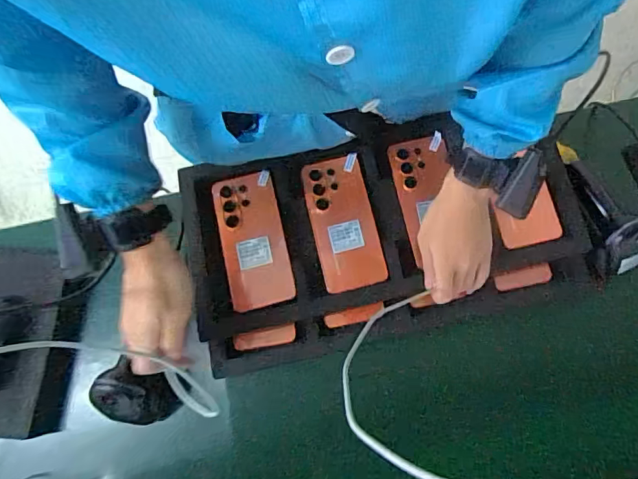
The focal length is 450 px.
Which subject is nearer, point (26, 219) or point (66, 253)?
point (66, 253)

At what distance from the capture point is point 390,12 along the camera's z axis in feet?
0.85

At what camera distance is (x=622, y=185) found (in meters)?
0.58

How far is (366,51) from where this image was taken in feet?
0.98

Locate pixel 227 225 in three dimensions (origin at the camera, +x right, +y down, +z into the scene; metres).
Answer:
(-0.111, -0.019, 0.594)

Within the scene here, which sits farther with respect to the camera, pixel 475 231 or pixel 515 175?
pixel 475 231

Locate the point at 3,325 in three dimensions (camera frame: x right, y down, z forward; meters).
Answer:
(-0.377, 0.103, 0.623)

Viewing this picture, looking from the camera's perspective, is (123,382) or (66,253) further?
(123,382)

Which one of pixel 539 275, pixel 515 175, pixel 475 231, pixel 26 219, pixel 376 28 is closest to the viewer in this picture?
pixel 376 28

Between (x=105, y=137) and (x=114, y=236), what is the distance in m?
0.09

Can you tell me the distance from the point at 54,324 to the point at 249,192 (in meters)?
0.28

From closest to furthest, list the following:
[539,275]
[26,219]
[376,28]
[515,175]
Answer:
[376,28]
[515,175]
[539,275]
[26,219]

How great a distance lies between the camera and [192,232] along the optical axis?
595 mm

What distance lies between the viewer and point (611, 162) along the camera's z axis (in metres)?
0.58

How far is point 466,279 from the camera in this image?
0.50 metres

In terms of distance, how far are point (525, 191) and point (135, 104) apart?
1.286 feet

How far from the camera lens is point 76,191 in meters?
0.43

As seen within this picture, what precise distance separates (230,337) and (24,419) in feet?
0.80

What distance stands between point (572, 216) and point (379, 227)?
0.796ft

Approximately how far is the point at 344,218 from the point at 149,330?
0.25 meters

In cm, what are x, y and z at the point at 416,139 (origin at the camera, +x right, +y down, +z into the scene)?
(13.0, -13.2, 57.8)

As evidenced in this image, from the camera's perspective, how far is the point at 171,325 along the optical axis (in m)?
0.46

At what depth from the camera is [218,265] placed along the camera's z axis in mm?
592
